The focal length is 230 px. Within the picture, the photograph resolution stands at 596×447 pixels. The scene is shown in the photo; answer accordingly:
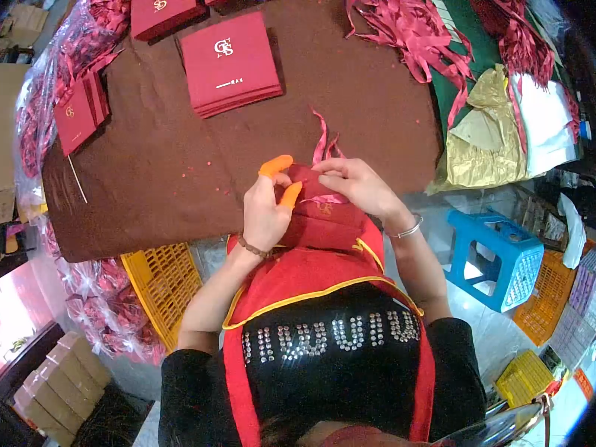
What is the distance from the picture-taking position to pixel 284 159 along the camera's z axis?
0.283 m

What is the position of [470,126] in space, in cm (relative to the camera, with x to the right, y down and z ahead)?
(33.3, -18.5, 31.5)

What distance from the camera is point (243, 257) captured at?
287mm

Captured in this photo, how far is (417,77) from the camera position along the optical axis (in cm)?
30.4

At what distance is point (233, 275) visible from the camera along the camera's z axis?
0.959ft

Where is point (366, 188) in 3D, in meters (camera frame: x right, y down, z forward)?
(0.086, -0.044, 0.279)

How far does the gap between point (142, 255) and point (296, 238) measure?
57.4cm

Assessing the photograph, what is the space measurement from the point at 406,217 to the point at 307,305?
174 millimetres

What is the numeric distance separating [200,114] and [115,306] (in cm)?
58.9

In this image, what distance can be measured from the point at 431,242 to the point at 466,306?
1.992 ft

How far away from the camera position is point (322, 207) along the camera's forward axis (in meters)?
0.347

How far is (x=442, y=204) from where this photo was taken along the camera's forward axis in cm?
90.4

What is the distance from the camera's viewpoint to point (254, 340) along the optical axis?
18.3 centimetres

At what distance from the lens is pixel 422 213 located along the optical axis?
35.57 inches

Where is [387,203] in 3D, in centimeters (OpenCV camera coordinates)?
(11.4, -2.5, 27.4)

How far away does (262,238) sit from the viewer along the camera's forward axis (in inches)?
11.09

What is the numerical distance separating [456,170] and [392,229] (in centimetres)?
21.1
